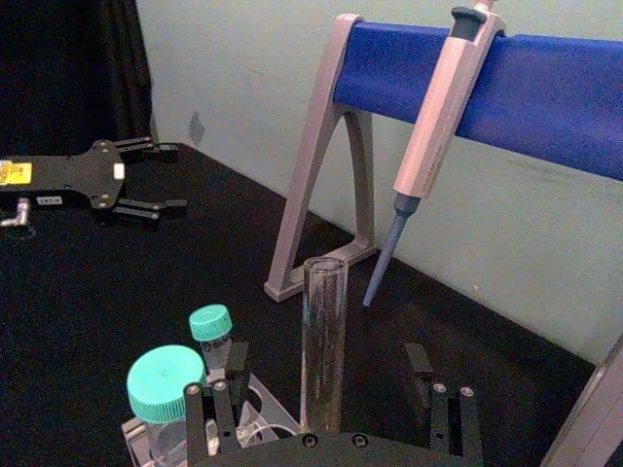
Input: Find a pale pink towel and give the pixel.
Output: Pale pink towel not found.
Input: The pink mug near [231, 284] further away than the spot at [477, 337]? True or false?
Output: Can't see any pink mug.
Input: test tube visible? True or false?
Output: True.
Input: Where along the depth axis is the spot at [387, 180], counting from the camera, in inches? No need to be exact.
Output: 19 in.
